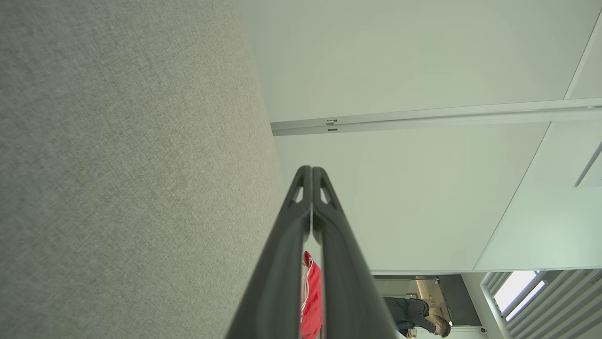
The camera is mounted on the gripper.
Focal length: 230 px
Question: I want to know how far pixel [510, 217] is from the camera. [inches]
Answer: 36.5

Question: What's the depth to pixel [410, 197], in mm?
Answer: 938

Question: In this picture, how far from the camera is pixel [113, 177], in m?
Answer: 0.137

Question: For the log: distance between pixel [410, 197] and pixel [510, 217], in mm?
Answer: 439

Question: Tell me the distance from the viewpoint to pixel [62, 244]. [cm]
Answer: 11.2

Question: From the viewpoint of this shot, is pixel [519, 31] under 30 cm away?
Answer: no

